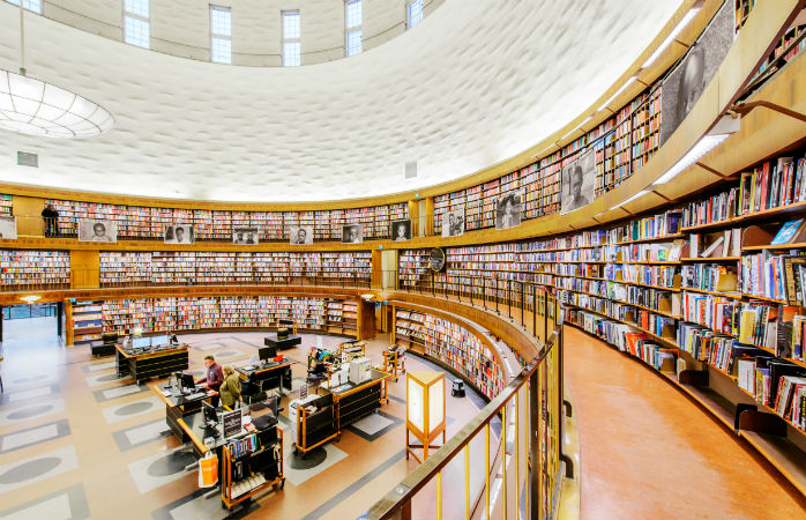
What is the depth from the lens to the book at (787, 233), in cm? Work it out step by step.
Edges: (771, 244), (803, 219)
Physical size parallel to the image plane ≈ 25.5 cm
Apparent size = √((803 − 771)² + (244 − 219)²) = 41 px
Focal length ≈ 340 px
Depth = focal length × physical size ÷ apparent size = 340 × 25.5 ÷ 41 = 211.5 cm
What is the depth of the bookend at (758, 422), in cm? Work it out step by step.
Edges: (736, 417), (788, 425)
Physical size parallel to the image plane ≈ 35.4 cm
Apparent size = √((788 − 736)² + (425 − 417)²) = 53 px
Depth = focal length × physical size ÷ apparent size = 340 × 35.4 ÷ 53 = 227.1 cm
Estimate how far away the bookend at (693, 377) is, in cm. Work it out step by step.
Edges: (677, 376), (708, 379)
Physical size parallel to the image plane ≈ 29.2 cm
Apparent size = √((708 − 677)² + (379 − 376)²) = 31 px
Depth = focal length × physical size ÷ apparent size = 340 × 29.2 ÷ 31 = 320.3 cm
